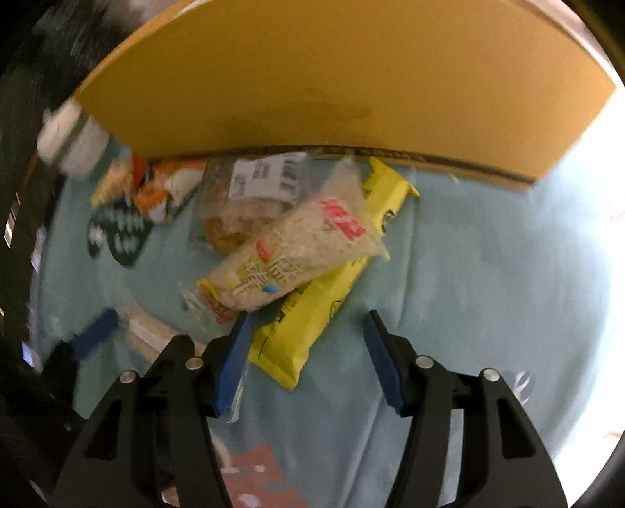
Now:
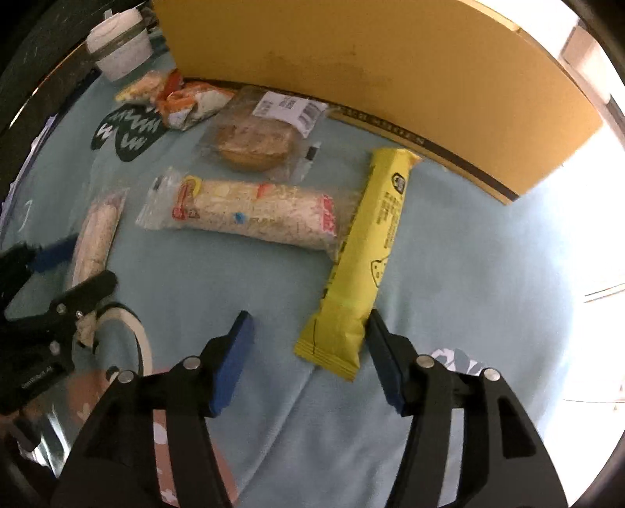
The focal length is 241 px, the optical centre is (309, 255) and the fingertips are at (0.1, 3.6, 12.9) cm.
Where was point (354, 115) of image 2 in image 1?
[339, 152]
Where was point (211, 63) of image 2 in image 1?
[166, 142]
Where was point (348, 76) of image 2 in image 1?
[318, 114]
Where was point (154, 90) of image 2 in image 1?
[124, 184]
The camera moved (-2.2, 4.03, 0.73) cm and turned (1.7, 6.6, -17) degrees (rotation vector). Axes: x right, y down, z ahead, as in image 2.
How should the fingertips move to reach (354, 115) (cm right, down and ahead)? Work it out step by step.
Same point in image 1: (339, 152)
Lens distortion: too large to triangulate
Estimated depth ~ 14.8 cm
Right of the camera ~ 3.1 cm
Down from the camera ~ -9.9 cm
From the fingertips = (right, down, depth) - fingertips = (3.1, -9.9, 14.8) - (0.1, 3.6, 12.9) = (3.0, -13.5, 1.9) cm
Between the fingers? no
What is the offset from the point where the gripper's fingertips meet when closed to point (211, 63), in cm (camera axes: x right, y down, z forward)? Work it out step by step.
Same point in image 1: (166, 142)
Lens distortion: too large to triangulate
Estimated depth ~ 15.1 cm
Right of the camera ~ -8.9 cm
Down from the camera ~ -17.3 cm
From the fingertips = (right, down, depth) - fingertips = (-8.9, -17.3, 15.1) - (0.1, 3.6, 12.9) = (-9.0, -20.9, 2.2) cm
Between the fingers? no
